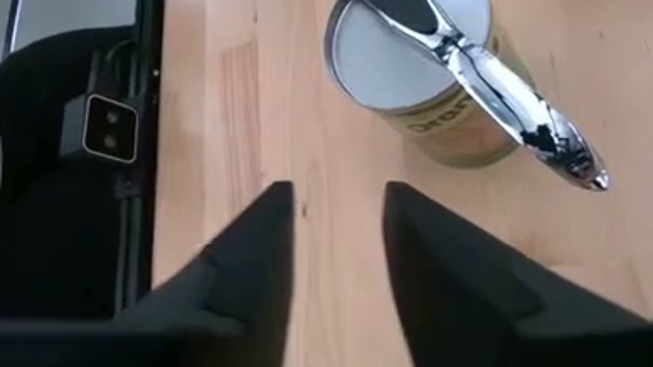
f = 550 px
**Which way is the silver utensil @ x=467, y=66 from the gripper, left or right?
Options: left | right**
right

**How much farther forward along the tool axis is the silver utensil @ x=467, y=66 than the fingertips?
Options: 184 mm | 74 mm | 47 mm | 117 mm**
74 mm

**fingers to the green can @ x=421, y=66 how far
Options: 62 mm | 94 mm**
94 mm

